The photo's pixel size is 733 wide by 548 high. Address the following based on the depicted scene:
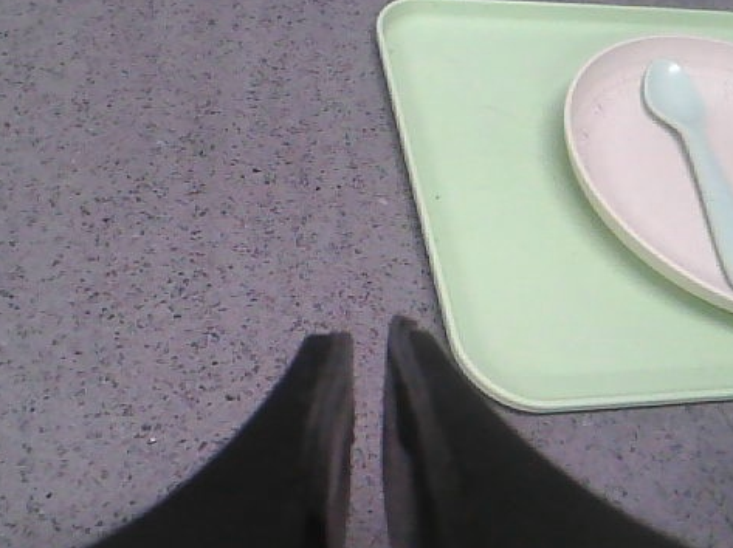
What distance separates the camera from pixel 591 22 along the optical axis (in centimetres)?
48.0

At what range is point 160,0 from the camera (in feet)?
1.401

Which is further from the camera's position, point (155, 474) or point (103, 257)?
point (103, 257)

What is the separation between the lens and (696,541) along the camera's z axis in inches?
11.78

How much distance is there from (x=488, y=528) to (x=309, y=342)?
5.6cm

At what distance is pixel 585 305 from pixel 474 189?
0.079 meters

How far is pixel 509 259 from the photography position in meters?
0.359

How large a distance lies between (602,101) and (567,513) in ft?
1.279

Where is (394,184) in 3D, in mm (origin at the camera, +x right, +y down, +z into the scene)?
(14, -44, 375)

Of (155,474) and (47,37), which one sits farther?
(47,37)

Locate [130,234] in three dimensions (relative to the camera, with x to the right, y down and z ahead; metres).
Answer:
(-0.103, -0.017, 0.333)

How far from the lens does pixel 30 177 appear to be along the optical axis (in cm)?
34.1

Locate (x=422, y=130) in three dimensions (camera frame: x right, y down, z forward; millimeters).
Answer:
(30, -76, 398)

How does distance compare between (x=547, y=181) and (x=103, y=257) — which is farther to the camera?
(x=547, y=181)

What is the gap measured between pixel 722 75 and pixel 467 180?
0.187 m

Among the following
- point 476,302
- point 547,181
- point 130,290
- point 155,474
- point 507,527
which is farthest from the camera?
point 547,181

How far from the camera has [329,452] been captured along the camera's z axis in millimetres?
93

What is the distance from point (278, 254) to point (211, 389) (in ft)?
0.229

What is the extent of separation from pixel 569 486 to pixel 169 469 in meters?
0.227

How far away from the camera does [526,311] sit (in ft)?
1.127

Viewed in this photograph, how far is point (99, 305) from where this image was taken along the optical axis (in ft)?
1.022

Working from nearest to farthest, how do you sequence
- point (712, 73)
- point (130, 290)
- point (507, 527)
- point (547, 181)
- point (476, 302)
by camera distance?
1. point (507, 527)
2. point (130, 290)
3. point (476, 302)
4. point (547, 181)
5. point (712, 73)

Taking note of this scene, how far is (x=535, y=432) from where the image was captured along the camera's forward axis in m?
0.313
